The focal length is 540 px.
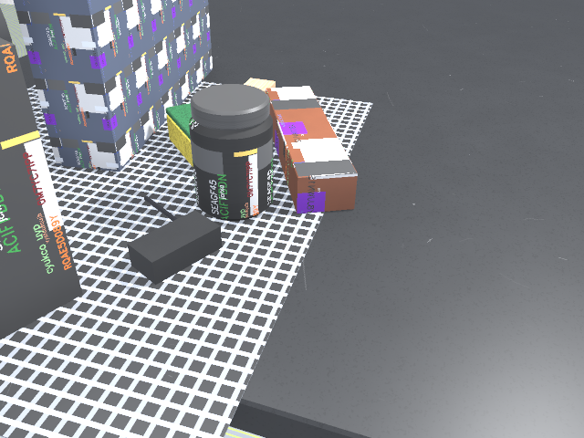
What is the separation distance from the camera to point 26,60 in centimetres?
77.9

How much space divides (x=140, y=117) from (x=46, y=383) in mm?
308

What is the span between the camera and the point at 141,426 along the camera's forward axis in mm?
289

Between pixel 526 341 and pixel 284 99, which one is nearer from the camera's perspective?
pixel 526 341

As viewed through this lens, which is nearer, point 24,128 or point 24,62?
point 24,128

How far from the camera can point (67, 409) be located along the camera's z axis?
0.297m

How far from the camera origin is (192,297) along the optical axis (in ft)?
1.221

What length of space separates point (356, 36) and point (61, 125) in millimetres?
568

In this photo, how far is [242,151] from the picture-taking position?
1.341ft

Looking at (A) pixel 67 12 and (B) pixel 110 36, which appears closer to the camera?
(A) pixel 67 12

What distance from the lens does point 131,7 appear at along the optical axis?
500mm

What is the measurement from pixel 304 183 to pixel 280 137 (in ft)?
0.301

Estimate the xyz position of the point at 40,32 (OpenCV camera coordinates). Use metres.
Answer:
(-0.210, -0.156, 0.448)

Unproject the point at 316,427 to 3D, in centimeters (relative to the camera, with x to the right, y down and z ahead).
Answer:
(1.3, 11.4, 29.4)

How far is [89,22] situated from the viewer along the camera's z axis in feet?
1.429

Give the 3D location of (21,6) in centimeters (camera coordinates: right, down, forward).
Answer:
(-22.1, -17.3, 43.8)

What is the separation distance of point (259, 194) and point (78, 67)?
19.3cm

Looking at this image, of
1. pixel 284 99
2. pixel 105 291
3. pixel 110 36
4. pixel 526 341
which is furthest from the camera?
pixel 284 99

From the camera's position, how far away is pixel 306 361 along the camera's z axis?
12.92 inches

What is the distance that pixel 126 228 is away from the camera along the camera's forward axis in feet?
1.439

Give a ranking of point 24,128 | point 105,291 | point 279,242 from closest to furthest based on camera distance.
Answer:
point 24,128 → point 105,291 → point 279,242

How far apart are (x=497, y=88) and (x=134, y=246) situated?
1.801ft

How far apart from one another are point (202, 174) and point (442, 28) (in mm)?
701
